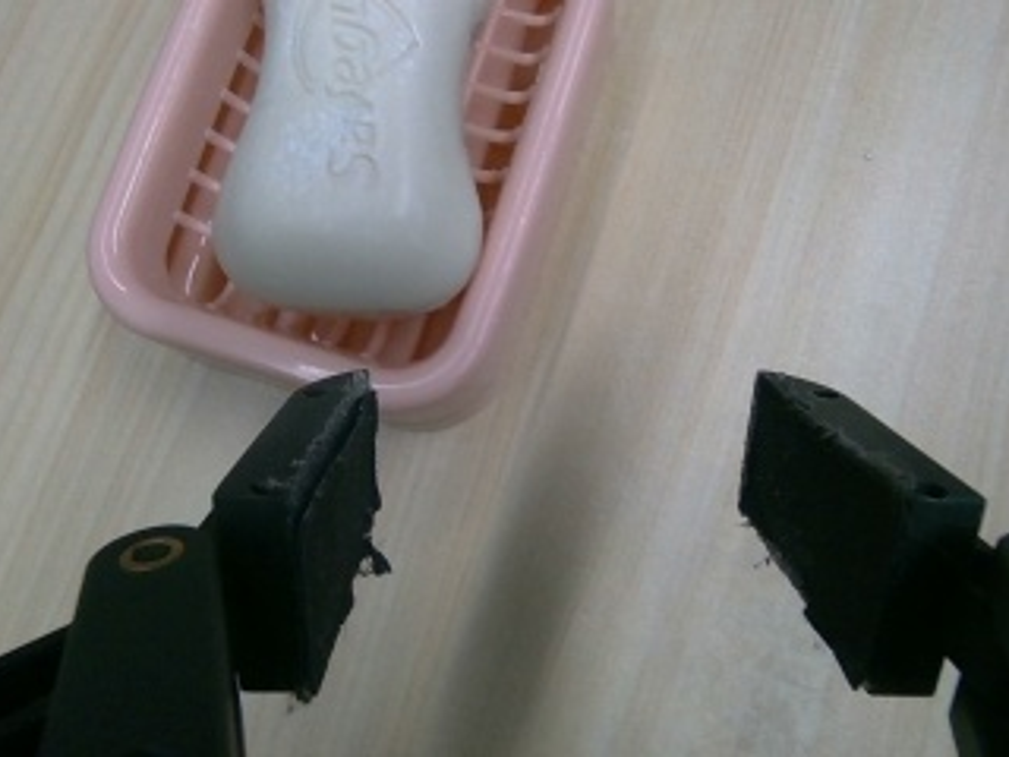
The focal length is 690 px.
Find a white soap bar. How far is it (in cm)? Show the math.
Position in the image: (351, 216)
Endpoints: (233, 152), (463, 158)
Span in the image = √((463 - 233)² + (158 - 152)²) = 230 px
True span ≈ 4.1 cm
Distance from the camera = focal length · true span / span in the image = 690 · 4.1 / 230 = 12.3 cm
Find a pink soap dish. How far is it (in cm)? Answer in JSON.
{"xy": [449, 345], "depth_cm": 12.9}
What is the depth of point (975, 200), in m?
0.161
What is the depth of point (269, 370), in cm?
13.1
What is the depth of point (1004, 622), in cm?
6.2
